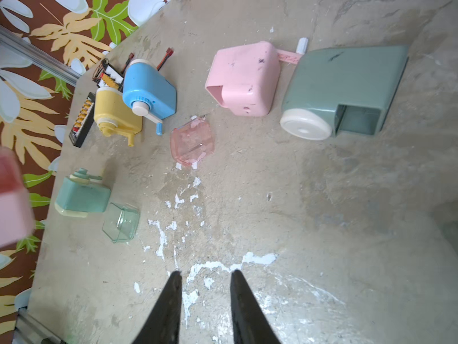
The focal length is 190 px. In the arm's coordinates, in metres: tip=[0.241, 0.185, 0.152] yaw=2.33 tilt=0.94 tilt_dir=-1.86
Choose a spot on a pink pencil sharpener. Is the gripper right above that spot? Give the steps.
Pink pencil sharpener: pixel (244, 73)
Where the gripper would land: (281, 259)
Error right in the picture ≈ -0.005 m
Error up in the picture ≈ 0.187 m
Picture right, in the arm's axes = (cos(yaw), sin(yaw)) = (cos(2.33), sin(2.33)) = (-0.688, 0.725)
Picture up, in the arm's axes = (-sin(yaw), cos(yaw)) = (-0.725, -0.688)
Move = error right × picture right + error up × picture up = -0.005 × (-0.688, 0.725) + 0.187 × (-0.725, -0.688) = (-0.132, -0.132) m
New position = tip + move = (0.241, 0.185) + (-0.132, -0.132) = (0.109, 0.053) m
Distance to move = √((-0.132)² + (-0.132)²) = 0.187 m
Lined up (within 0.02 m)? 0.187 ≥ 0.02, so no
